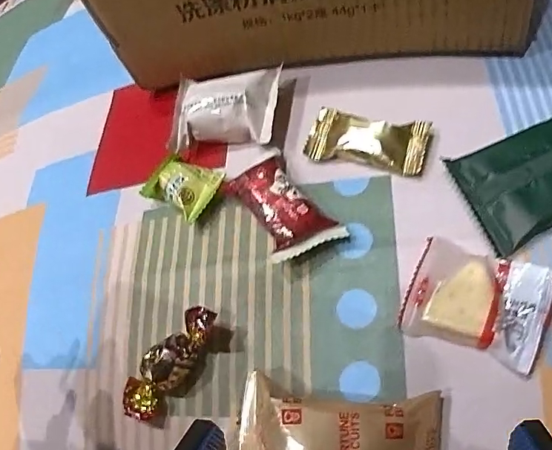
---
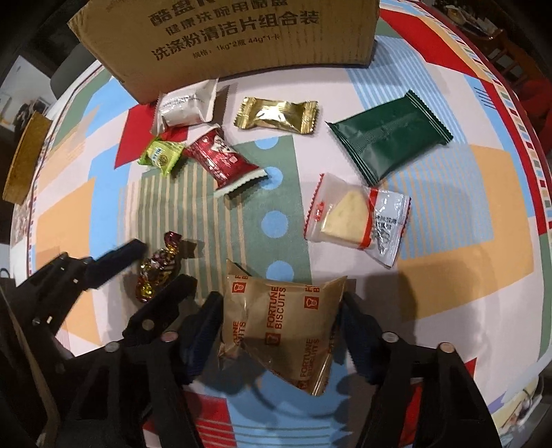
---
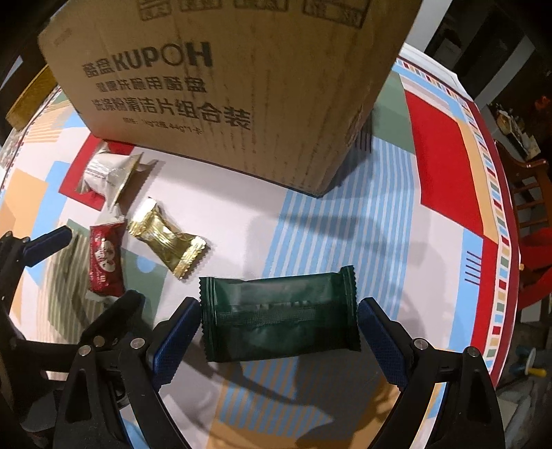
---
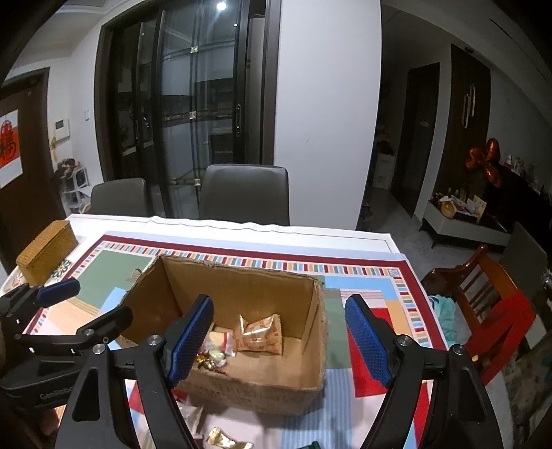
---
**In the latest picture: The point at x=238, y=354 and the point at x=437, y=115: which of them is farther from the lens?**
point at x=437, y=115

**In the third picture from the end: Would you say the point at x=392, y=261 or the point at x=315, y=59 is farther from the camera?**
point at x=315, y=59

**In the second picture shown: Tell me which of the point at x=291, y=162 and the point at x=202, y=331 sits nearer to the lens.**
point at x=202, y=331

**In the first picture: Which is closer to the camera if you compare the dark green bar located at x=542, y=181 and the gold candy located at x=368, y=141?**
dark green bar

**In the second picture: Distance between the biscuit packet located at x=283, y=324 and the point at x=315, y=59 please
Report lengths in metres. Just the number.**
0.199

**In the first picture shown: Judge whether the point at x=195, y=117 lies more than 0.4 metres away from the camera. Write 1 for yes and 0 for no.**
0

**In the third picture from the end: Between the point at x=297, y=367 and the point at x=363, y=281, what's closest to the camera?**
point at x=297, y=367

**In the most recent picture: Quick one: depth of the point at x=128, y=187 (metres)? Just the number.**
0.718

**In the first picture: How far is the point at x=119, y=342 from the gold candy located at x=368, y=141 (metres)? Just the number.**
0.158

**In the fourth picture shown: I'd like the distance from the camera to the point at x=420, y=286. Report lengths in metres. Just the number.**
0.435

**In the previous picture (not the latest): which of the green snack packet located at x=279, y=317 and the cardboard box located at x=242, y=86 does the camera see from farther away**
green snack packet

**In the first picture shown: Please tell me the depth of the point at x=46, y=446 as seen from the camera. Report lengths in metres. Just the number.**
0.208

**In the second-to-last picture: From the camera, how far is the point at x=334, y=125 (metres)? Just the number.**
0.075

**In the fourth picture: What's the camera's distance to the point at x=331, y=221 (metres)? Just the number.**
1.432

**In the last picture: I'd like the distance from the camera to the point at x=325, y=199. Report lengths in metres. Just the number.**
1.348

